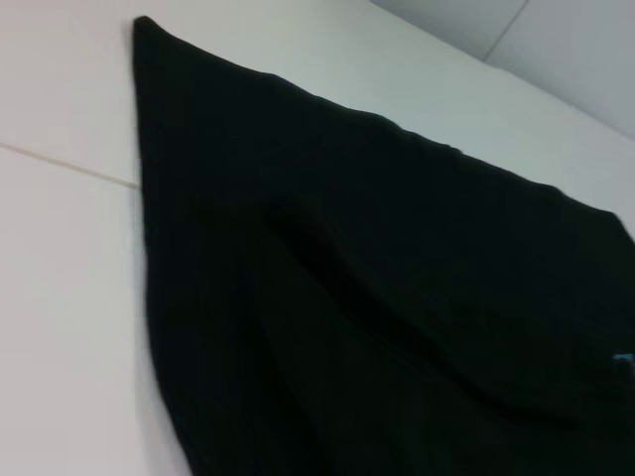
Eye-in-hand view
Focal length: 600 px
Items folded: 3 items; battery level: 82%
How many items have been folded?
3 items
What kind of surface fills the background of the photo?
It is a smooth, pale surface with thin lines across it.
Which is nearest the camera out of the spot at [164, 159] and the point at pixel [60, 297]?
the point at pixel [60, 297]
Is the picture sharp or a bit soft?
A bit soft
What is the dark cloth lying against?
The dark cloth is lying against a pale, smooth surface.
